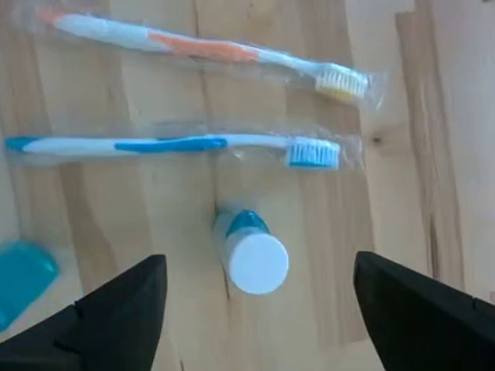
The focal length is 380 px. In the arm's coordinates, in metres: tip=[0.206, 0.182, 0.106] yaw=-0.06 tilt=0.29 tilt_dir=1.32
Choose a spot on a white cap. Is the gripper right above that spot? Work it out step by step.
White cap: at (256, 258)
Spot straight below the gripper: (257, 252)
Error right in the image ≈ 0.000 m
Error up in the image ≈ -0.002 m
Image right, in the arm's axes = (cos(yaw), sin(yaw)) = (cos(-0.06), sin(-0.06)) = (0.998, -0.060)
Image up, in the arm's axes = (-sin(yaw), cos(yaw)) = (0.060, 0.998)
Move = error right × image right + error up × image up = 0.000 × (0.998, -0.060) + (-0.002) × (0.060, 0.998) = (0.000, -0.002) m
Goal = tip + move = (0.206, 0.182) + (0.000, -0.002) = (0.206, 0.180) m
Length of the move = √(0.000² + (-0.002)²) = 0.002 m
Lined up (within 0.02 m)? 0.002 < 0.02, so yes
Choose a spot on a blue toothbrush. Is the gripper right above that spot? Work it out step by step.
Blue toothbrush: at (312, 153)
Spot straight below the gripper: (257, 252)
Error right in the image ≈ 0.040 m
Error up in the image ≈ 0.041 m
Image right, in the arm's axes = (cos(yaw), sin(yaw)) = (cos(-0.06), sin(-0.06)) = (0.998, -0.060)
Image up, in the arm's axes = (-sin(yaw), cos(yaw)) = (0.060, 0.998)
Move = error right × image right + error up × image up = 0.040 × (0.998, -0.060) + 0.041 × (0.060, 0.998) = (0.042, 0.039) m
Goal = tip + move = (0.206, 0.182) + (0.042, 0.039) = (0.248, 0.221) m
Length of the move = √(0.042² + 0.039²) = 0.057 m
Lined up (within 0.02 m)? 0.057 ≥ 0.02, so no
